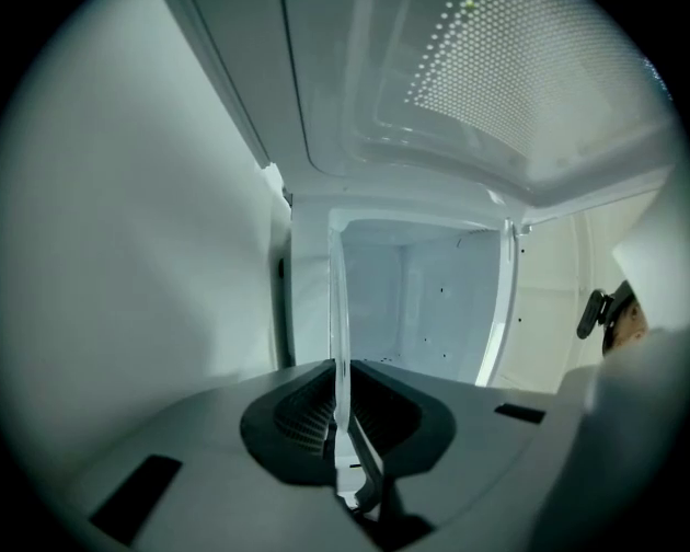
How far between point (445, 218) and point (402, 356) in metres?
0.362

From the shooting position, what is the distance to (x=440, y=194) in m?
0.099

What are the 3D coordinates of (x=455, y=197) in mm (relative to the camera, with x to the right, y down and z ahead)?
(79, -57, 100)

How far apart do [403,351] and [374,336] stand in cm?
8.3

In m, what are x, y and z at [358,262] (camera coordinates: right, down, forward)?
(0.032, -0.032, 0.378)

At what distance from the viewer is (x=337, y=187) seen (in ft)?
0.322

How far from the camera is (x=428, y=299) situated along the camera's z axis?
31.0 cm

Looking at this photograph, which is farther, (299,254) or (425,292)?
(425,292)

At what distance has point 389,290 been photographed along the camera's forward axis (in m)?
0.390

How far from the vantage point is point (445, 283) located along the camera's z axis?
253mm

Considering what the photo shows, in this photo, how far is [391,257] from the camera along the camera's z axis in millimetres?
382

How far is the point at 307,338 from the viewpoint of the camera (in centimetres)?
12.4

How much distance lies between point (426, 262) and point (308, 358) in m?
0.281

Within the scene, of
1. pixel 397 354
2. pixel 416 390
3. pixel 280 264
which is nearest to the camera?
pixel 416 390

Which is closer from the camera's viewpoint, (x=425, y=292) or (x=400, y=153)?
(x=400, y=153)

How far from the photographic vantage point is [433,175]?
0.265ft

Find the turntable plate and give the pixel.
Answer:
(338, 325)

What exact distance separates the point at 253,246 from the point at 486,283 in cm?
23.1
